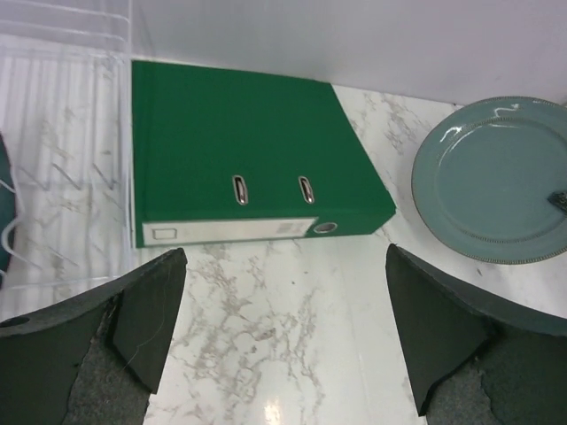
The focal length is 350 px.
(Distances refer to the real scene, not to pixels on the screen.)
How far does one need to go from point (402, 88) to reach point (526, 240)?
1.154 feet

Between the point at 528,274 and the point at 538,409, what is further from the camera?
the point at 528,274

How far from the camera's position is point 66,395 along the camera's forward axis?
7.1 cm

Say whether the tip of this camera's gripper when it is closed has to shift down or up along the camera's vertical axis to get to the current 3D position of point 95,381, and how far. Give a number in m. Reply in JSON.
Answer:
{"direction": "down", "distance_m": 0.021}

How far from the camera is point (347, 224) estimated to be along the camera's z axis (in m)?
0.443

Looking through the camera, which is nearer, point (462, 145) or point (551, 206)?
point (551, 206)

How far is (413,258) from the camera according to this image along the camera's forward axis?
12.6 centimetres

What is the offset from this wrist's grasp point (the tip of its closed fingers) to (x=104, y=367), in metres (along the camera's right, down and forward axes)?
(-0.043, 0.019, -0.065)

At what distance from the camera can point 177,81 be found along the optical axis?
48.1cm

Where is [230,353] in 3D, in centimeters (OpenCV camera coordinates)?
(-6.3, 15.4, 37.9)

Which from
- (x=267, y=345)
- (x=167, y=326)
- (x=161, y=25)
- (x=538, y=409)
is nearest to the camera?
(x=538, y=409)

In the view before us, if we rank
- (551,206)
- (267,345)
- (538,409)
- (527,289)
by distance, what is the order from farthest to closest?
(527,289), (551,206), (267,345), (538,409)

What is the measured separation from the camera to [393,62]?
22.75 inches

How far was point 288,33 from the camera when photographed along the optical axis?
50.1 cm

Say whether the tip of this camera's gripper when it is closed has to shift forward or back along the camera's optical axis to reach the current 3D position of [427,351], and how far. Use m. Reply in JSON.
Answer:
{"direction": "back", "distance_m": 0.045}

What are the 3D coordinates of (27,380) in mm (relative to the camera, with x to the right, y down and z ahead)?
(-46, 29, 60)

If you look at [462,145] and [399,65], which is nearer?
[462,145]

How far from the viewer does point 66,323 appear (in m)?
0.072

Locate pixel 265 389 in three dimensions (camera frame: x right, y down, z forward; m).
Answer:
(-0.025, 0.191, 0.375)

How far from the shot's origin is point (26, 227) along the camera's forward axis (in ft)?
1.200

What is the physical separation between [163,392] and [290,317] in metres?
0.156

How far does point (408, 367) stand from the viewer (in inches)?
4.80

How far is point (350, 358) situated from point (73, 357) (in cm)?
39.4

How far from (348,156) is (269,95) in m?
0.152

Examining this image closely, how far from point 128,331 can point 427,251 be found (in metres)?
0.496

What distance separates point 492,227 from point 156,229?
0.406 metres

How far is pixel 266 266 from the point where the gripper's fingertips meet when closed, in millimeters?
288
